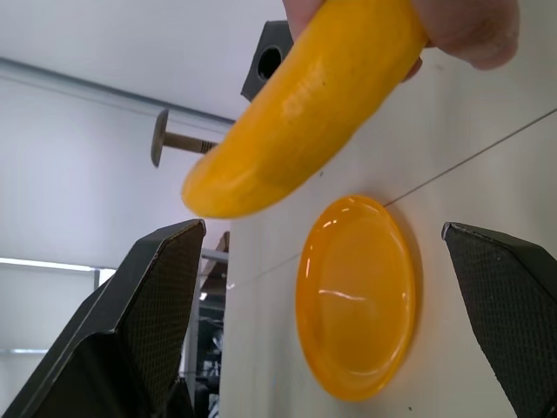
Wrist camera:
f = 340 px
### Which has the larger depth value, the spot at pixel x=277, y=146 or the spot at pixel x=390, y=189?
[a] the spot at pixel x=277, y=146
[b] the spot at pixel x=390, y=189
[b] the spot at pixel x=390, y=189

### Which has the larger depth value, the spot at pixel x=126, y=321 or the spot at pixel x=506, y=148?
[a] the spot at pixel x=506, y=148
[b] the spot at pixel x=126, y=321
[a] the spot at pixel x=506, y=148

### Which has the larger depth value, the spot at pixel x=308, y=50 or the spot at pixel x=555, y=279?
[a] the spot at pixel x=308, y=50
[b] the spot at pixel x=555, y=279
[a] the spot at pixel x=308, y=50

